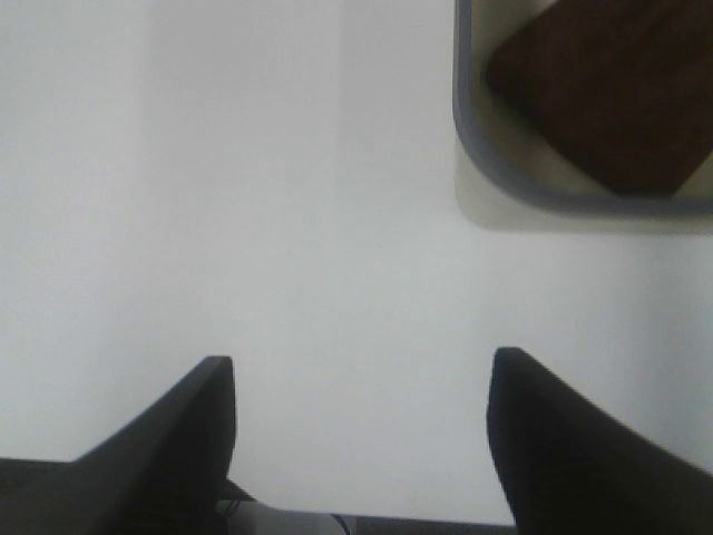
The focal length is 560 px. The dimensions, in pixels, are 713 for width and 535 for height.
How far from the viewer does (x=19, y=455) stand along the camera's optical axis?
16.72 inches

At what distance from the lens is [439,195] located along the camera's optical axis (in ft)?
1.396

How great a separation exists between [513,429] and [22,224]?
1.504ft

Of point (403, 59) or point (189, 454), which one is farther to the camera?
point (403, 59)

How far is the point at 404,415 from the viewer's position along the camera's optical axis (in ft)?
1.327

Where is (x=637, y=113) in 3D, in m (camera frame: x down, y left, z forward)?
(-0.094, -0.195, 0.390)

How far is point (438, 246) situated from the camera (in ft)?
1.379

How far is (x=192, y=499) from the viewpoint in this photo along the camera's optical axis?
9.2 cm

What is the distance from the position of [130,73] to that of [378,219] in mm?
238

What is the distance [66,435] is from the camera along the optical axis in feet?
1.389

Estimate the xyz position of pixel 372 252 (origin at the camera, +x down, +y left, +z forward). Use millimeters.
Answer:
(3, -12, 424)

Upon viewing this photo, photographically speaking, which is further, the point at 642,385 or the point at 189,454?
the point at 642,385

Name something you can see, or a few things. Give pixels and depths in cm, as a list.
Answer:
- folded towel (602, 90): 39.6 cm

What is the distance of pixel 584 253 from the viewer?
0.410m

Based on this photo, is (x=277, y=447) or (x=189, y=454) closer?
(x=189, y=454)

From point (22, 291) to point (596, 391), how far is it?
1.442 ft

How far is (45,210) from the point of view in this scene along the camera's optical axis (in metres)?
0.450

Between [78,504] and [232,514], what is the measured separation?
1.242 feet
